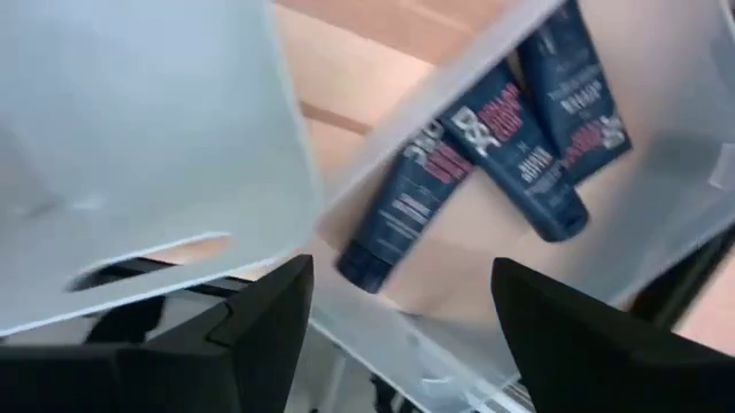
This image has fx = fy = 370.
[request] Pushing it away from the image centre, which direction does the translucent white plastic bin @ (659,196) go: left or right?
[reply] right
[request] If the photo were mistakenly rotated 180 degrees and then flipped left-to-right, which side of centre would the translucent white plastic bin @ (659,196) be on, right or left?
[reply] right
